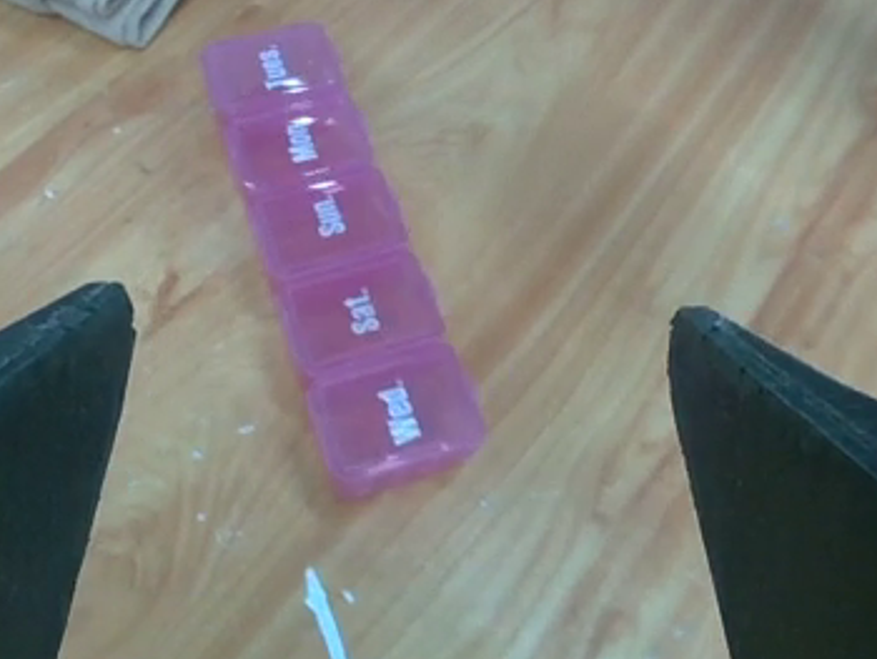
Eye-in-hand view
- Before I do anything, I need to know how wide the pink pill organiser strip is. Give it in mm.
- It's about 39 millimeters across.
